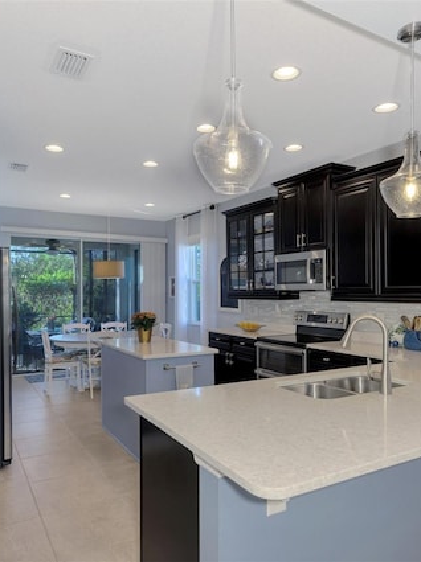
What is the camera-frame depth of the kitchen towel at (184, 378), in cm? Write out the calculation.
Edges: (184, 364), (184, 389)
True size across the view: about 20.0 cm
Apparent size = 389 - 364 = 25 px
Focal length: about 420 px
Depth = focal length * true size / apparent size = 420 * 20.0 / 25 = 336.0 cm
